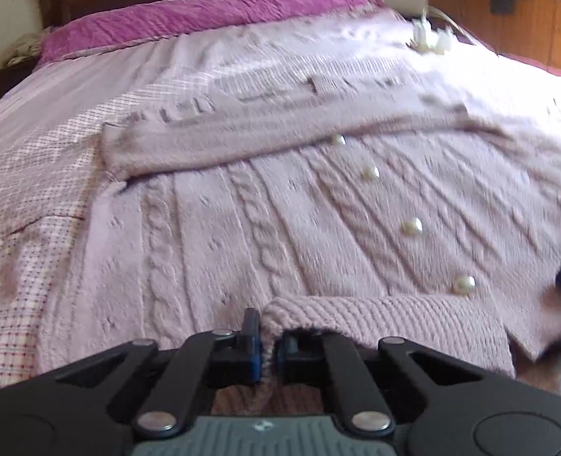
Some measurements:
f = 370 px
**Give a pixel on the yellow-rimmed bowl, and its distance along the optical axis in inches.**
Can't see any yellow-rimmed bowl

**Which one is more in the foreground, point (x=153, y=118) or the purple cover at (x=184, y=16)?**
Point (x=153, y=118)

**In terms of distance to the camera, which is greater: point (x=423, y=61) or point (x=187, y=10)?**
Point (x=187, y=10)

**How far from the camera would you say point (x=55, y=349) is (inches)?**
5.9 inches

